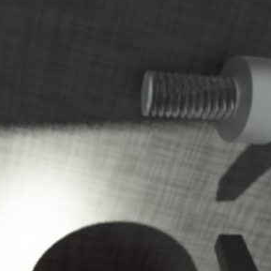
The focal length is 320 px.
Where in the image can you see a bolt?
[231, 99]

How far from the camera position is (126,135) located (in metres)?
0.130

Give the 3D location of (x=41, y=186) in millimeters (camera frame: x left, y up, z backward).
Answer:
(40, -21, -132)

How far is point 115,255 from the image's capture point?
0.485 feet

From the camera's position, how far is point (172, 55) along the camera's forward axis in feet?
0.400

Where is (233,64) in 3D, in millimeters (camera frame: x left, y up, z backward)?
(-34, 25, -114)

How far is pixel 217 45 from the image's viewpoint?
12.3 cm

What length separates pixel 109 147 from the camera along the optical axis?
13.1 centimetres

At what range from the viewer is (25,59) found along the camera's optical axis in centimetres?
11.5

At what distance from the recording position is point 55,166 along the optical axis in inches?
5.12

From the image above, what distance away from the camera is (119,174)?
135mm
